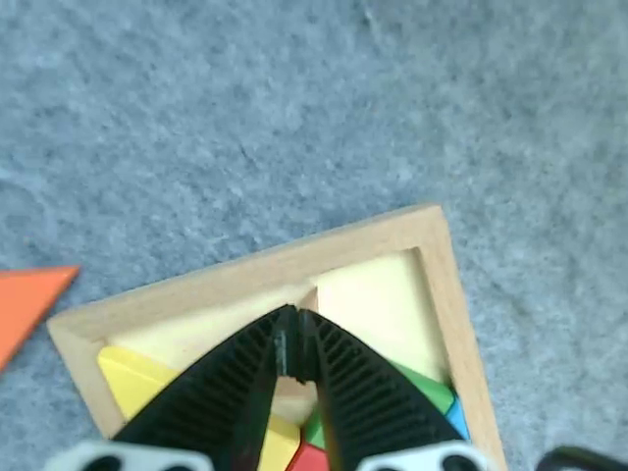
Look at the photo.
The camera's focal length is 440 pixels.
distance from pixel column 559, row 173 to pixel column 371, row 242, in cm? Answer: 6.1
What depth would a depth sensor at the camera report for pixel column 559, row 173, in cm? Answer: 13.4
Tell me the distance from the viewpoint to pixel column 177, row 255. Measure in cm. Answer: 13.6
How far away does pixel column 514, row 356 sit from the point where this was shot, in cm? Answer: 14.8
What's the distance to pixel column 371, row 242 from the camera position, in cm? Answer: 12.8
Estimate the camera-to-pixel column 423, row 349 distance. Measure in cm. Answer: 14.1
